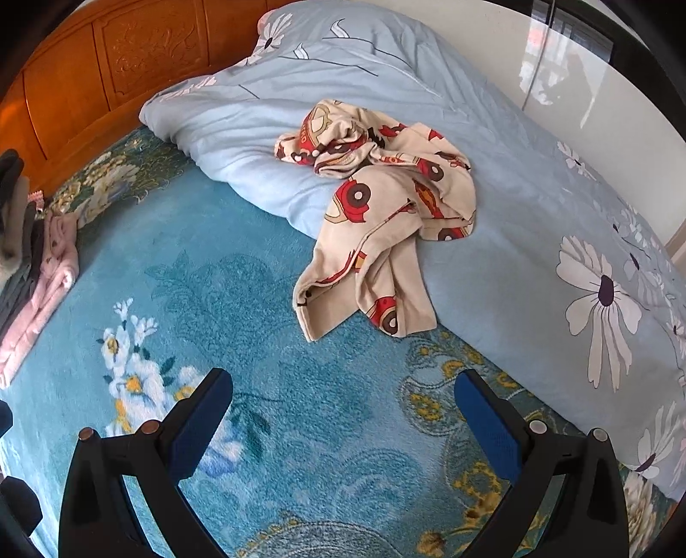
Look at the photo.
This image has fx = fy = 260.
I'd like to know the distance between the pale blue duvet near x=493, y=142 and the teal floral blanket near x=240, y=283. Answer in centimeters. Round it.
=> 50cm
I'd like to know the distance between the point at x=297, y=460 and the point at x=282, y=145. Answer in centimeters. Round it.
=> 33cm
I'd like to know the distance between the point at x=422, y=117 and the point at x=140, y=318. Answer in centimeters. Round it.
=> 54cm
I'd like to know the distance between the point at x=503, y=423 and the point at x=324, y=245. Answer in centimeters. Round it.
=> 23cm
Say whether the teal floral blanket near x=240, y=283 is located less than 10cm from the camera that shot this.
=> No
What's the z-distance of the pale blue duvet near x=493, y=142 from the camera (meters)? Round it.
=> 0.38m
